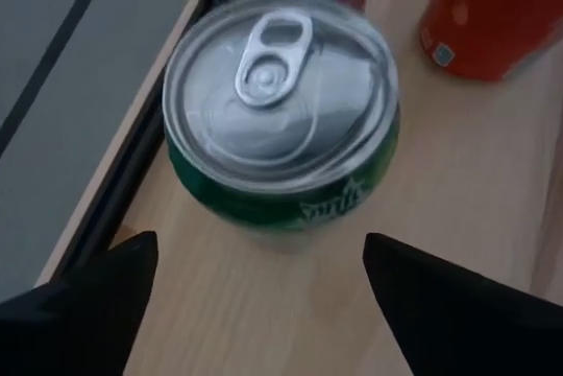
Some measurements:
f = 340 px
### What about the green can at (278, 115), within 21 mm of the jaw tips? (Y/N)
N.

